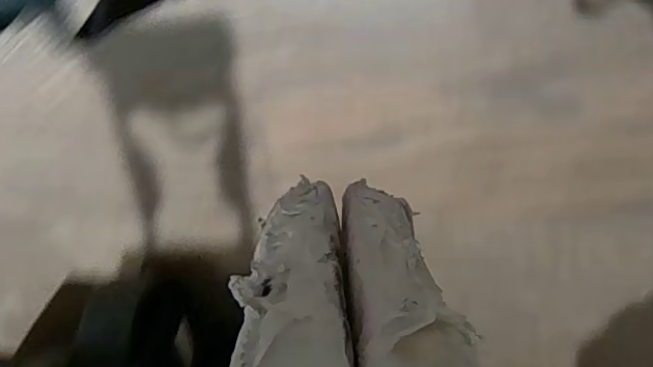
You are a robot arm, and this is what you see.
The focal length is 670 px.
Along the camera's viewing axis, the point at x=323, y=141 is 0.554 meters out.
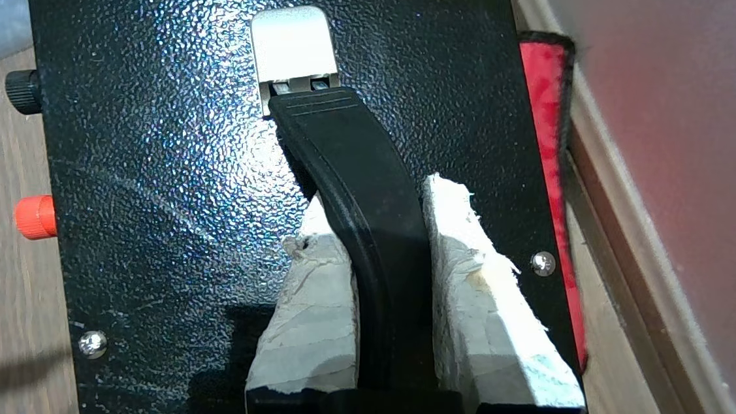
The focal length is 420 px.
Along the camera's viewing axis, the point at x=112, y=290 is 0.110 meters out.
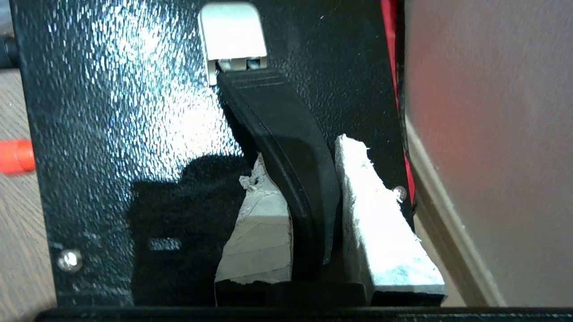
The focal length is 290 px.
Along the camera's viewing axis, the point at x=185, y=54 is 0.120 meters out.
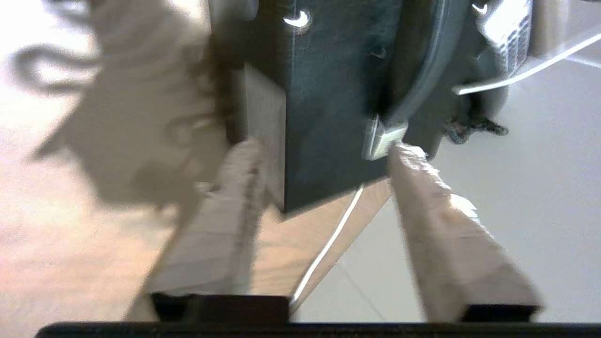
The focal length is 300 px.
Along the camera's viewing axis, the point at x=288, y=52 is 0.144 meters out.
